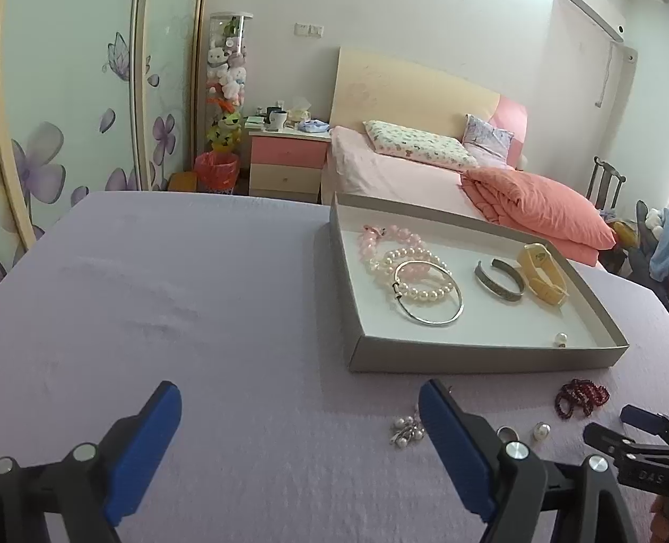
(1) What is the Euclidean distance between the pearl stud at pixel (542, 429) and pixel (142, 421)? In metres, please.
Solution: The distance is about 0.248 m.
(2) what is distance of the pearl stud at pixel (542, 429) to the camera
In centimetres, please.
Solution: 18.3 cm.
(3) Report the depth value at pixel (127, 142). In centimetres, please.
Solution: About 105.9 cm from the camera.
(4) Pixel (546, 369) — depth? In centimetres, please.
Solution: Depth: 23.5 cm.
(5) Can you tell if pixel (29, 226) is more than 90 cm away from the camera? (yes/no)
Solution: No.
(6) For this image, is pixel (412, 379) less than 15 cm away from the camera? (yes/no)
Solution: No.
